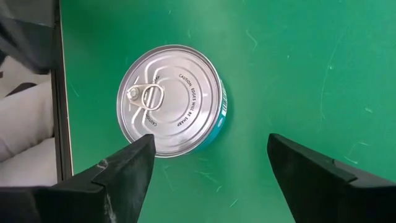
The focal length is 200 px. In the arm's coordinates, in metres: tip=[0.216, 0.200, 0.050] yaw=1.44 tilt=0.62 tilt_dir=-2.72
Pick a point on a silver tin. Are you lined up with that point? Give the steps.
Silver tin: at (170, 98)
Spot straight below the gripper: (236, 143)
Gap right in the picture ≈ -0.045 m
Gap up in the picture ≈ 0.035 m
Picture right, in the arm's axes = (cos(yaw), sin(yaw)) = (cos(1.44), sin(1.44)) = (0.130, 0.991)
Picture up, in the arm's axes = (-sin(yaw), cos(yaw)) = (-0.991, 0.130)
Move = gap right × picture right + gap up × picture up = -0.045 × (0.130, 0.991) + 0.035 × (-0.991, 0.130) = (-0.041, -0.040) m
New position = tip + move = (0.216, 0.200) + (-0.041, -0.040) = (0.175, 0.160) m
Length of the move = √((-0.041)² + (-0.040)²) = 0.057 m
Lined up (within 0.02 m)? 0.057 ≥ 0.02, so no
